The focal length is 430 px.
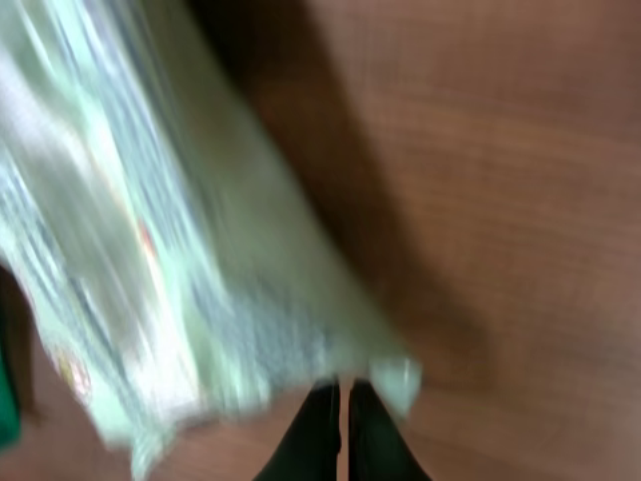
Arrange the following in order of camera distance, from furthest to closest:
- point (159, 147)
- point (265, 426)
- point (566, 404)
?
point (265, 426) > point (566, 404) > point (159, 147)

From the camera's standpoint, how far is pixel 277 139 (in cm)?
8.9

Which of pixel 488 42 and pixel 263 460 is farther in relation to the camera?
pixel 263 460

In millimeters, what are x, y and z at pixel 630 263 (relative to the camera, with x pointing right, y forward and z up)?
(57, 76, -4)

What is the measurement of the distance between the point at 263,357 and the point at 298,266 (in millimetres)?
17

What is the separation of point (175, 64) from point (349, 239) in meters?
0.046

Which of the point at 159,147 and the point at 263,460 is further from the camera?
the point at 263,460

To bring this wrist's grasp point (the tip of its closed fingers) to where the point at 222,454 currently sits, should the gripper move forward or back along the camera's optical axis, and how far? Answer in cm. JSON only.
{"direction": "forward", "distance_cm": 4.0}

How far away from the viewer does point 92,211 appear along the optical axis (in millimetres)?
78

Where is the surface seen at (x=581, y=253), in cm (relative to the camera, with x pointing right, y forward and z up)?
(4.9, 7.8, -0.2)

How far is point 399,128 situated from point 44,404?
0.155 metres

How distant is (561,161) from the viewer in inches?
2.88

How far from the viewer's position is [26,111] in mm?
74

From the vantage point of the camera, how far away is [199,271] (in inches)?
2.91

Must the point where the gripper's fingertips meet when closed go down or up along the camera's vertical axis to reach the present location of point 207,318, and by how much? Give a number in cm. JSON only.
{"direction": "up", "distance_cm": 2.1}

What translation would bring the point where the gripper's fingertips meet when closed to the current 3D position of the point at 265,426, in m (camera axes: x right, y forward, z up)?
(-0.020, 0.029, -0.018)

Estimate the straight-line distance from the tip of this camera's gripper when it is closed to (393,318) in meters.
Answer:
0.021

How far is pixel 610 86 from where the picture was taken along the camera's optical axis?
6.7cm

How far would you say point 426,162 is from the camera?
0.265 feet

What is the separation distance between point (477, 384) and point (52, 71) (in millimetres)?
101

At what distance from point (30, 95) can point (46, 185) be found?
0.049ft

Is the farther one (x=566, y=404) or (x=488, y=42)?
(x=566, y=404)

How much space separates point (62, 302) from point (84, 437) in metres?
0.098

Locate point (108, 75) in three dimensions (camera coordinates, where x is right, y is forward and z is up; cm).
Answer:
(-3.2, 6.8, 2.5)

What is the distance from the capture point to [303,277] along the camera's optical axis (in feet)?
0.253

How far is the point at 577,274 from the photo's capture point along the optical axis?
0.080 meters

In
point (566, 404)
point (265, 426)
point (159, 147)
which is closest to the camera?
point (159, 147)
